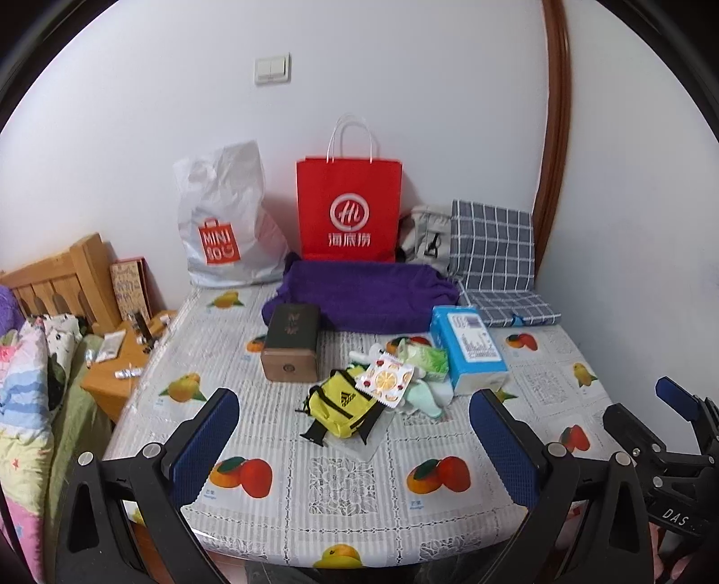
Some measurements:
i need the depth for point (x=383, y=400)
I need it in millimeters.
331 mm.
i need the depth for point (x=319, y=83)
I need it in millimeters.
492 mm.
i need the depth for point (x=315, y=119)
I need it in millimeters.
549 mm.
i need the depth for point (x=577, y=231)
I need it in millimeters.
573 mm.
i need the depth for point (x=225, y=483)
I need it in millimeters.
264 mm.
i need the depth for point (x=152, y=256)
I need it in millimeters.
703 mm.
